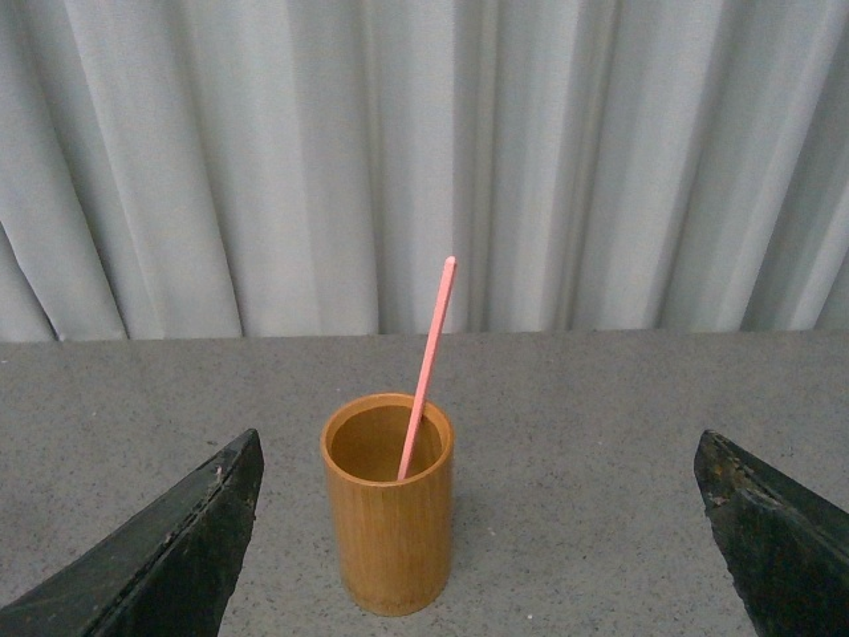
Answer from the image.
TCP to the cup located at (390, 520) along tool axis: 13 cm
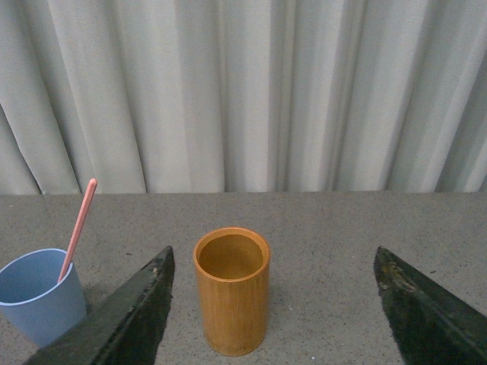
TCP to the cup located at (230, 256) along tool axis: 19 cm
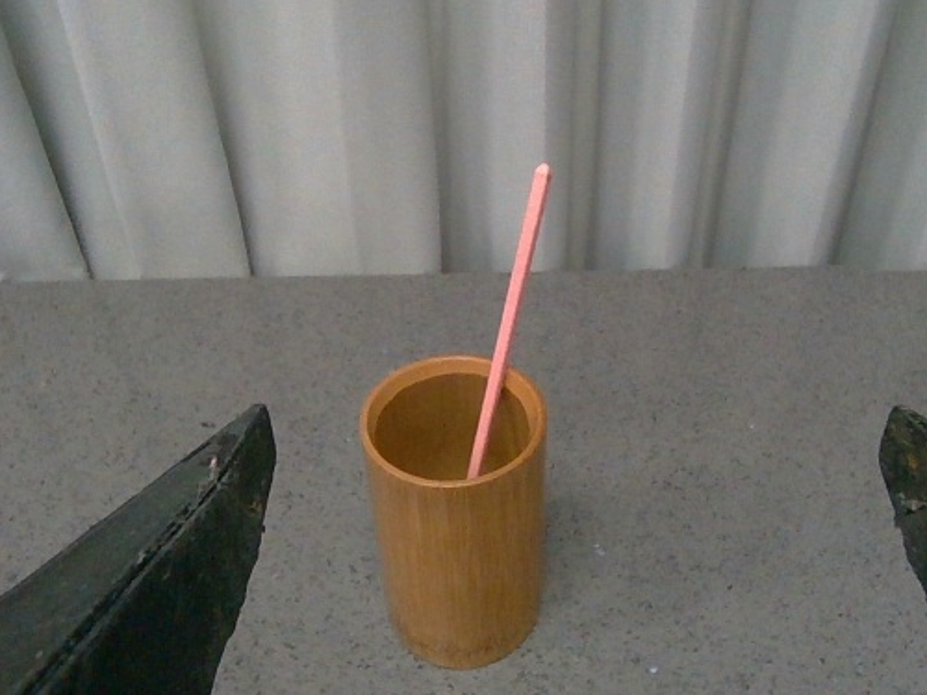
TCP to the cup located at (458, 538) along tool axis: 13 cm
